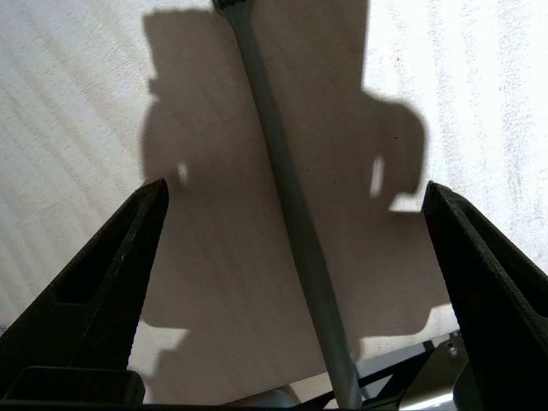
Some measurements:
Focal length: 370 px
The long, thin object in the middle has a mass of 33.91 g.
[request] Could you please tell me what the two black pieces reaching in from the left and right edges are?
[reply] Gripper fingers
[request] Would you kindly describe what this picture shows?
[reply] A long, thin grey object lies on a pale wood-grain surface between two black gripper fingers, with a large shadow cast around it.
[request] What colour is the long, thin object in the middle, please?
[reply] Grey
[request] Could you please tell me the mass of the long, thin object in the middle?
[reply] 33.91 g
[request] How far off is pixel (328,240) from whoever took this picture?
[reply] 11.3 cm.
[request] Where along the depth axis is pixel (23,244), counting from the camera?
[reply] 13.5 cm.
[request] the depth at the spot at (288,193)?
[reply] 12.2 cm.
